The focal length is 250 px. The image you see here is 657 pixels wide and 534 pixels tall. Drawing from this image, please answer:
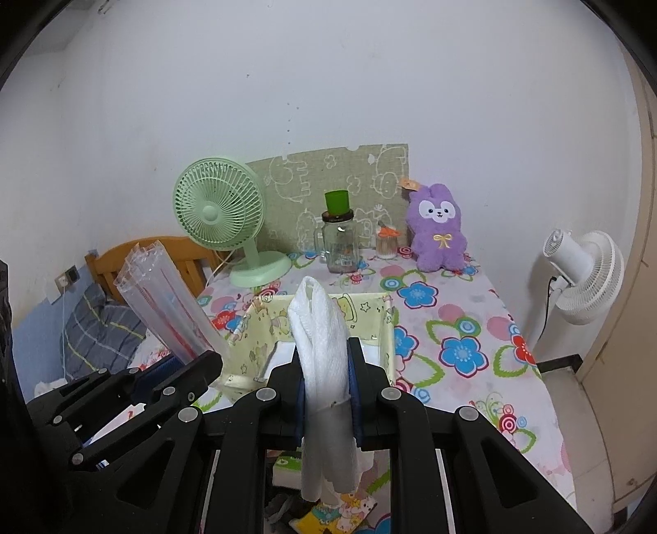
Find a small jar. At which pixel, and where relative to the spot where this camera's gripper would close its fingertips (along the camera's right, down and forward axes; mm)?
[387,242], offset (147, -130, 469)

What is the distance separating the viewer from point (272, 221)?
0.703 metres

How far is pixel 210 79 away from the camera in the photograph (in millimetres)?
485

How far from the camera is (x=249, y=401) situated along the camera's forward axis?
0.073 metres

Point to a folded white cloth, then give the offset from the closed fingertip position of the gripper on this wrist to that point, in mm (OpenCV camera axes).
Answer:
(318,324), offset (-4, -21, -36)

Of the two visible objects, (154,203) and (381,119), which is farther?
(154,203)

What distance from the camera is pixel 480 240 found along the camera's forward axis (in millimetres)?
630

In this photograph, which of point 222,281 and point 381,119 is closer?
point 381,119

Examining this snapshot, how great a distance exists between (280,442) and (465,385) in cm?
31.3

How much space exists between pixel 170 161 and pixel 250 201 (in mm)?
447

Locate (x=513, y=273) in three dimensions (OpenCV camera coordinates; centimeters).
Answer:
(60.4, -2.7, 65.7)

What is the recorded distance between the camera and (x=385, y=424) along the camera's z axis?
68 mm

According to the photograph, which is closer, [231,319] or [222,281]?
[231,319]

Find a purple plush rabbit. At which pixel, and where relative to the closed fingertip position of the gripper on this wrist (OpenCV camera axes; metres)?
(437, 230), offset (0.246, -0.151, 0.390)

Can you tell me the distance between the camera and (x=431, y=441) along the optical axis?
53 millimetres

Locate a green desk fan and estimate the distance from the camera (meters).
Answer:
(218, 210), 0.456 meters

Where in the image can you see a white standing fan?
(583,275)

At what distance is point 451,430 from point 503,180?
0.722 m

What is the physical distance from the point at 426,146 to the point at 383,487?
26.63 inches

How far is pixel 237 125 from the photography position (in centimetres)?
56.3

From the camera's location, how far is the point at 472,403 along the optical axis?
25.8cm

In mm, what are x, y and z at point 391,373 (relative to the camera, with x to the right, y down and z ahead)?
(60, 86, 221)

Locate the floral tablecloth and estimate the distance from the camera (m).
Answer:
(451, 328), 0.382 m
